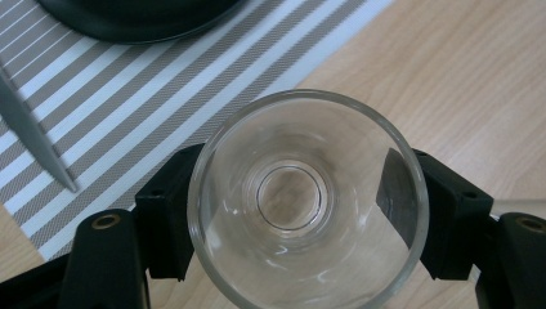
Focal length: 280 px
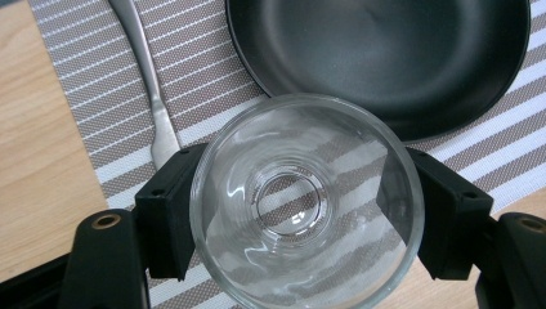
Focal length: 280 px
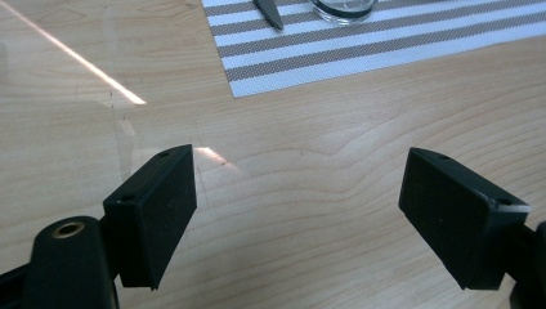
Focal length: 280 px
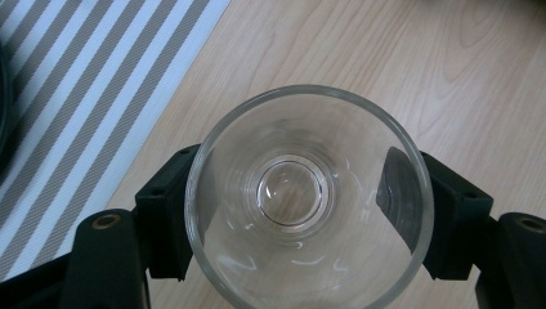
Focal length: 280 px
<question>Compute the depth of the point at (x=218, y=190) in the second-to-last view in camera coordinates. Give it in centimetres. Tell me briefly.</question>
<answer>Roughly 16 centimeters from the viewpoint.</answer>
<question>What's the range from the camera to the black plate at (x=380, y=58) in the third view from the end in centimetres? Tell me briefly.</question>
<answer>21 centimeters.</answer>
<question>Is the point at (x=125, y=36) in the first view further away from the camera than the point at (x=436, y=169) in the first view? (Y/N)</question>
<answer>Y.</answer>
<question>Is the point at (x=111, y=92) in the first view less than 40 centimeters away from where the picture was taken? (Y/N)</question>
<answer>Y.</answer>
